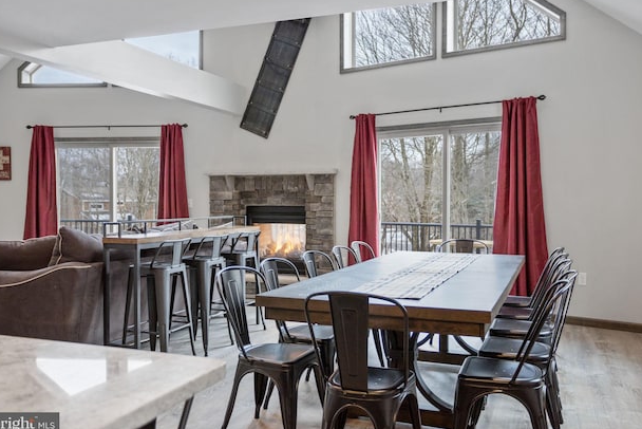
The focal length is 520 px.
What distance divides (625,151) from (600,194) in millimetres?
457

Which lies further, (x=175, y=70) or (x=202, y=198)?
(x=202, y=198)

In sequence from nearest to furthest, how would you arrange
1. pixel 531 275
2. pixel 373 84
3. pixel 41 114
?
pixel 531 275 < pixel 373 84 < pixel 41 114

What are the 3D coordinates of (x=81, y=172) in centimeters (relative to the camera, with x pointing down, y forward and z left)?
(-62, 778, 355)

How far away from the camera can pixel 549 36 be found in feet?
17.2

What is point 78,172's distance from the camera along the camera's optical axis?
7784 mm

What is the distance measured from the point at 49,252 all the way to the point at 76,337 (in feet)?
2.50

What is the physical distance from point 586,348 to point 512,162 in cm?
194

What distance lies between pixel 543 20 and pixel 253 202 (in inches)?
164

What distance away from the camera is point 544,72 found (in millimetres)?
5246

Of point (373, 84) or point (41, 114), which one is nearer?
point (373, 84)

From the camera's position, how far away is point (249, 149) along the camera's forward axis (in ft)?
23.5

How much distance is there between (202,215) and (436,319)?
578cm

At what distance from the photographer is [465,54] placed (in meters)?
5.69

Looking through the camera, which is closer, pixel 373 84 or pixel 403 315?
pixel 403 315

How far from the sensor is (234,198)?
719cm

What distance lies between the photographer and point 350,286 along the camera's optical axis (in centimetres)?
274

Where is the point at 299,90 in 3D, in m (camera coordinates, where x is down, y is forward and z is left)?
(-1.63, 6.85, 0.28)

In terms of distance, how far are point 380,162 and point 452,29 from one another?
5.64 ft

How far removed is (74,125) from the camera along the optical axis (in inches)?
303

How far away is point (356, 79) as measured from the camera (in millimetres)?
6427

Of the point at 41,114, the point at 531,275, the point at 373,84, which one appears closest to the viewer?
the point at 531,275

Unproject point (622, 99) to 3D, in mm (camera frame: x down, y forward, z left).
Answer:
(-1077, 4881, -2834)
